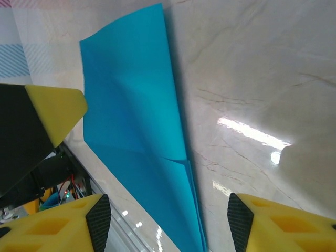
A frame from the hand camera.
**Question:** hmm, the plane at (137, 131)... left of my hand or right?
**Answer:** Left.

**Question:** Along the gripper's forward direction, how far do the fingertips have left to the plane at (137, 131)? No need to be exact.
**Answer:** 8 centimeters.

